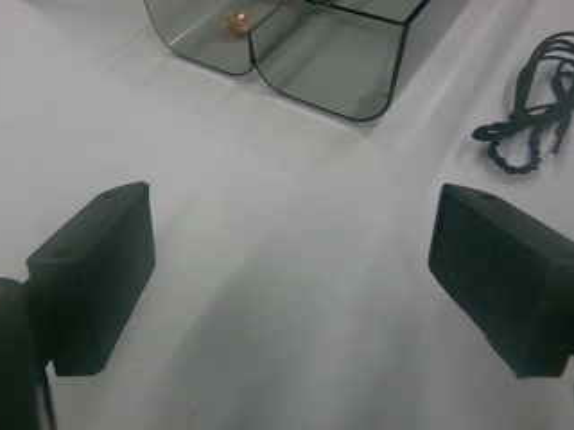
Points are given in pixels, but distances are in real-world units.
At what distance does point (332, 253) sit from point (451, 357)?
0.043 m

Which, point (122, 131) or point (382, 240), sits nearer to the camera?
point (382, 240)

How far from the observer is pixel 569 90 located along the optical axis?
0.513 ft

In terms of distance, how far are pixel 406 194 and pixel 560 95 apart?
0.079 meters

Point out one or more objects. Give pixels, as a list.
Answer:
- cord (540,108)

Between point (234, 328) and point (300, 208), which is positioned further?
point (300, 208)

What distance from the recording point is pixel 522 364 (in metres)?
0.071

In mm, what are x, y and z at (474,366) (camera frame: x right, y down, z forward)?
(49, 40, 104)

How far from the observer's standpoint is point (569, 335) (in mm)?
68

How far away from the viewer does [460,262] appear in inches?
3.46

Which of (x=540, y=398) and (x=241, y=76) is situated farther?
(x=241, y=76)

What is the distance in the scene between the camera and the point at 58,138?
0.162 m

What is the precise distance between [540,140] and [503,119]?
0.051 ft

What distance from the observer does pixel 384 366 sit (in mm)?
105

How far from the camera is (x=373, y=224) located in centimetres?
13.0

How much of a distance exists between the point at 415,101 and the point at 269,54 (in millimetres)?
64

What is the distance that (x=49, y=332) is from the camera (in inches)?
2.72

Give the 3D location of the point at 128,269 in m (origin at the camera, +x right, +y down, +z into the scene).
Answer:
(-0.036, 0.013, 0.087)
